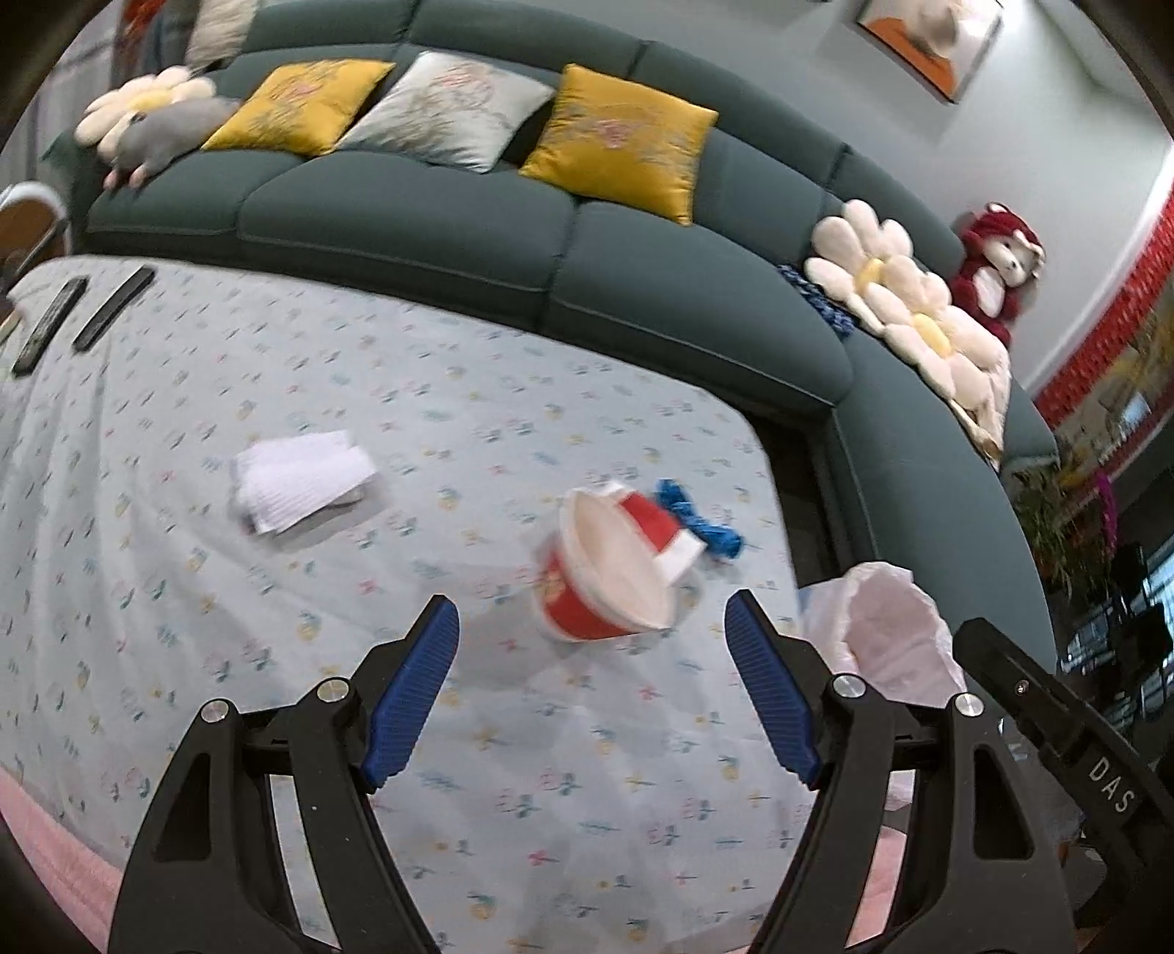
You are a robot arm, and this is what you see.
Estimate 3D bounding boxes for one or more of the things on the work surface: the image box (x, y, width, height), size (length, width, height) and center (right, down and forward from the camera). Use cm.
red and white paper cup: [539, 484, 165, 157], [11.9, 8.4, 8.6], [2.2, 5.1, 28.5] cm
white folded cloth: [233, 431, 143, 103], [10.2, 7.8, 2.1], [-20.1, -0.1, 27.2] cm

